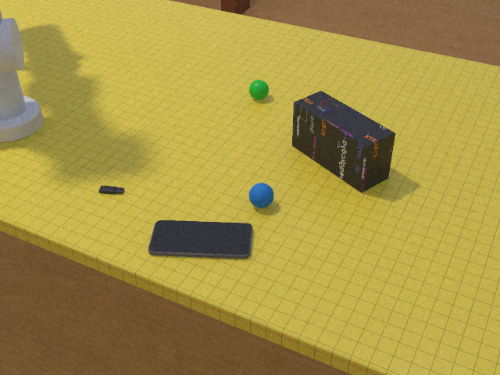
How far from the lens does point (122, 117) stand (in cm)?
122.1

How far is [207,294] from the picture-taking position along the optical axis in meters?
0.859

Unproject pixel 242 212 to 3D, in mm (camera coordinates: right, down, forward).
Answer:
(-12, 40, 994)

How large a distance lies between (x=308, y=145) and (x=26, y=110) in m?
0.532

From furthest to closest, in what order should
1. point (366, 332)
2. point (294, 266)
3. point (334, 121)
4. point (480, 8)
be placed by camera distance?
point (480, 8) > point (334, 121) > point (294, 266) > point (366, 332)

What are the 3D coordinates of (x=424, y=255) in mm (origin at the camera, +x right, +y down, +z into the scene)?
(254, 98, 915)

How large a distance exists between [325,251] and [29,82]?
2.555 feet

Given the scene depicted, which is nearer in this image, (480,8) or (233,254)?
(233,254)

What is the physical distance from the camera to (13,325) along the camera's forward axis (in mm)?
1753

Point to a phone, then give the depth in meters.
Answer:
[201,239], 0.935 meters

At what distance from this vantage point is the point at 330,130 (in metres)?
1.030

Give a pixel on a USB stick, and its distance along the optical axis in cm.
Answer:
(111,190), 103.1 cm

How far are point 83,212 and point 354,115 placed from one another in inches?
18.38

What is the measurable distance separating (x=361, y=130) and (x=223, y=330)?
2.969ft

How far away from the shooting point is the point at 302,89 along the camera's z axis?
1.299 m

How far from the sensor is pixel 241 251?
914mm

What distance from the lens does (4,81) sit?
3.647 ft

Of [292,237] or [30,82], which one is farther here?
[30,82]

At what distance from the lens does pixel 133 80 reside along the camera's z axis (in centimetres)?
133.6
